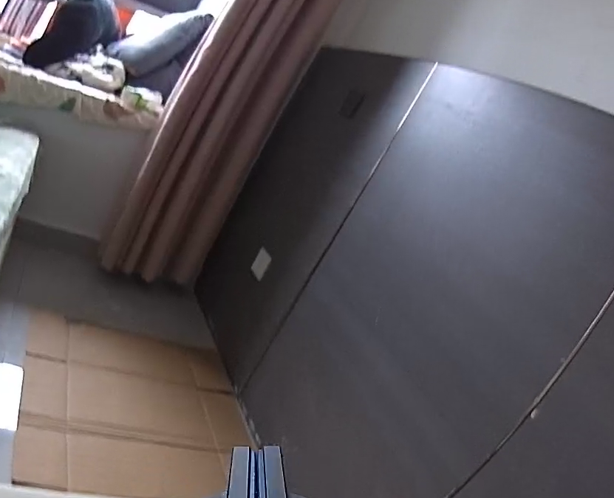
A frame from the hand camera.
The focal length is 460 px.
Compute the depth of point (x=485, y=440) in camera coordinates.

71.4 cm

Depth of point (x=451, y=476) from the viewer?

73.3 cm

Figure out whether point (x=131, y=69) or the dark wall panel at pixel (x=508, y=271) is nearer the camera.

the dark wall panel at pixel (x=508, y=271)

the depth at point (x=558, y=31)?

85.6 cm

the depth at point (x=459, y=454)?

74.1 cm

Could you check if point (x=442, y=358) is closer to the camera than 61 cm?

nope

